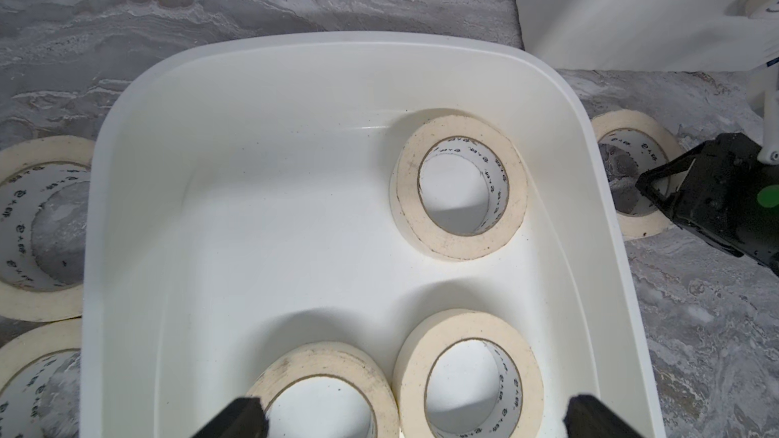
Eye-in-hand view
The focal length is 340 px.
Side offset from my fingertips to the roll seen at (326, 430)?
left 7.0 cm
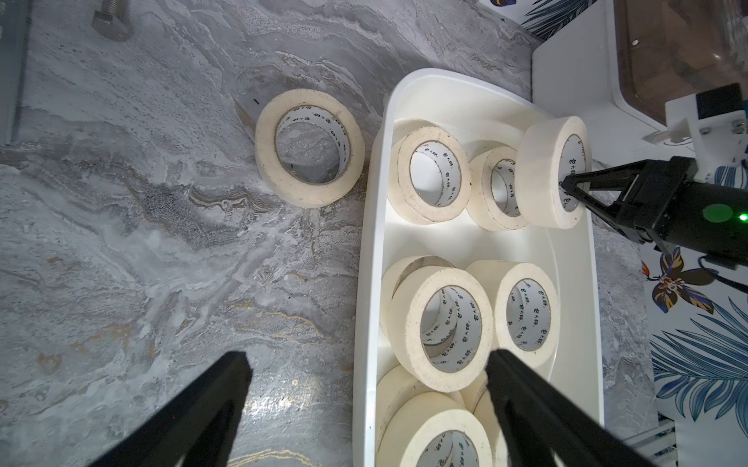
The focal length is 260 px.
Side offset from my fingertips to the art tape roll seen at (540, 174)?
right 19.6 cm
